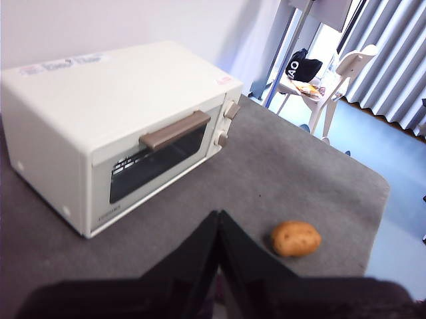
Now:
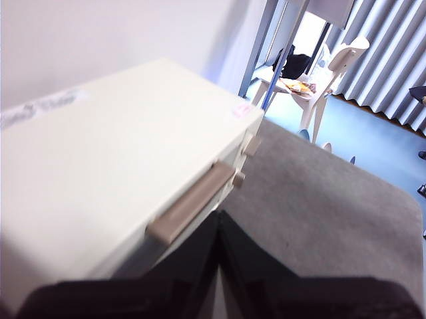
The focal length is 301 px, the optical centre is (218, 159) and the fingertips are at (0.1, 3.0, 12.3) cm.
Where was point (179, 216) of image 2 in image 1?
[163, 134]
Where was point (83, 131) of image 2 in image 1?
[103, 78]
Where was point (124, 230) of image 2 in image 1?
[120, 133]
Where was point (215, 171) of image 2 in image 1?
[195, 115]
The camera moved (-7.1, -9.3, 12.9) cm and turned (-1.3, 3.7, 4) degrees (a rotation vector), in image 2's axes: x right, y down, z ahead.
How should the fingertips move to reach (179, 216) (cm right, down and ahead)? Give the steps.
In image 1: (163, 134)
Lens distortion: small
With the camera's turn undone = (163, 134) rotated by (1.3, -3.7, -4) degrees = (141, 131)
Parallax in y = 131 − 216 = -85 px
Pixels from centre = 131 − 159 = -28 px
Depth = (focal length × move down − pixels from centre × move ahead) / parallax = (301 × (-9.3) − (-28) × 12.9) / (-85) = (-2799.3 − (-361.2)) / (-85) = -2438.1 / (-85) = 28.7 cm
Right of the camera = (x − centre x) × depth / focal length = (179 − 218) × 28.7 / 301 = -3.7 cm
Down from the camera = (y − centre y) × depth / focal length = (216 − 159) × 28.7 / 301 = 5.4 cm
Offset = (right, down, depth) − fingertips = (-3.7, 5.4, 28.7) − (0.1, 3.0, 12.3) = (-3.8, 2.4, 16.4) cm
Between the fingers? no
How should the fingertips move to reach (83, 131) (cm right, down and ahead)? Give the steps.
In image 1: (103, 78)
Lens distortion: small
With the camera's turn undone = (103, 78) rotated by (1.3, -3.7, -4) degrees = (73, 77)
Parallax in y = 77 − 131 = -54 px
Pixels from centre = 77 − 159 = -82 px
Depth = (focal length × move down − pixels from centre × move ahead) / parallax = (301 × (-9.3) − (-82) × 12.9) / (-54) = (-2799.3 − (-1057.8)) / (-54) = -1741.5 / (-54) = 32.2 cm
Right of the camera = (x − centre x) × depth / focal length = (83 − 218) × 32.2 / 301 = -14.4 cm
Down from the camera = (y − centre y) × depth / focal length = (131 − 159) × 32.2 / 301 = -3.0 cm
Offset = (right, down, depth) − fingertips = (-14.4, -3.0, 32.2) − (0.1, 3.0, 12.3) = (-14.5, -6.0, 19.9) cm
Between the fingers? no
